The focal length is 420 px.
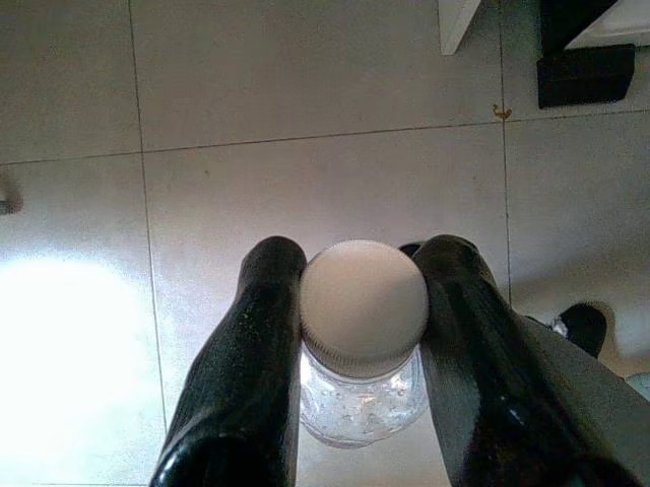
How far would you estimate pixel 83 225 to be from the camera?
70.9cm

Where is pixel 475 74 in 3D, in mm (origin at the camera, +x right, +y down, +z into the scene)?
(221, -253, 619)

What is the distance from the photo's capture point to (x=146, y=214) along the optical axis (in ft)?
2.276

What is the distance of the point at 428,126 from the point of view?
63.1 cm

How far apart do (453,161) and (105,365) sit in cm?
68.4

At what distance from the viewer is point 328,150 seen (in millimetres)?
649

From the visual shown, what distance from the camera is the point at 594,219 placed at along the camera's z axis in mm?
616

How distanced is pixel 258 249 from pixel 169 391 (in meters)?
0.714

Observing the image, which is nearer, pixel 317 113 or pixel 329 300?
pixel 329 300

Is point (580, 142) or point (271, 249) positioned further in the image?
point (580, 142)

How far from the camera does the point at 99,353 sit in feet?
2.381

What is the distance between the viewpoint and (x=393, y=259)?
0.295 feet

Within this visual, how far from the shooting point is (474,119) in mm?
623

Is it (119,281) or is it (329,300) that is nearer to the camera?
(329,300)

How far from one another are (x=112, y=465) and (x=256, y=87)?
71.0cm

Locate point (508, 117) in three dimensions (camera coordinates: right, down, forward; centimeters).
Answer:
(26.9, -18.8, 61.9)

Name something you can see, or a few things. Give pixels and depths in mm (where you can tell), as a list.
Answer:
- tiled floor (304,82): 645 mm
- small glass jar (364,345)

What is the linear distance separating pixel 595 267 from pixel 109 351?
31.89 inches
